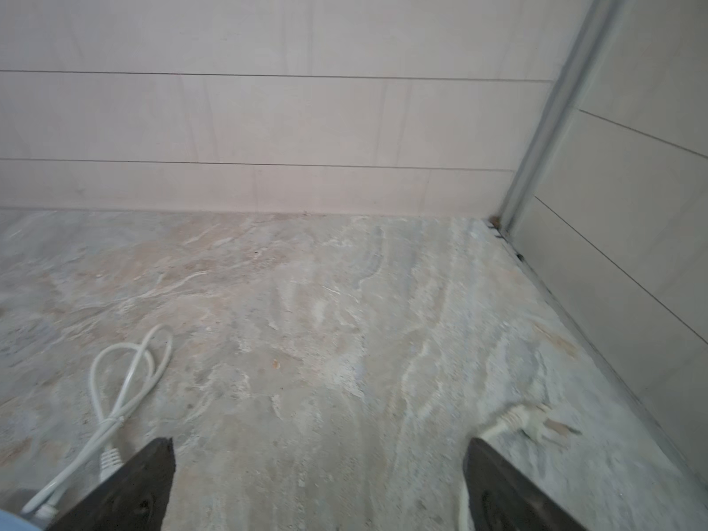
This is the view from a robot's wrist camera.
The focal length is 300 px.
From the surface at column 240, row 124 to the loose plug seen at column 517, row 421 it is fifty-one centimetres.
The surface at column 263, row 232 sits forty-eight centimetres from the camera.
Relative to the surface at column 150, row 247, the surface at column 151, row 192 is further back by ten centimetres.
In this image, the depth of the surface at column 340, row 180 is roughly fifty-five centimetres.
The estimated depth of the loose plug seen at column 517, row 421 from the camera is twenty-seven centimetres.
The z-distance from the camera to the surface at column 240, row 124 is forty-eight centimetres.
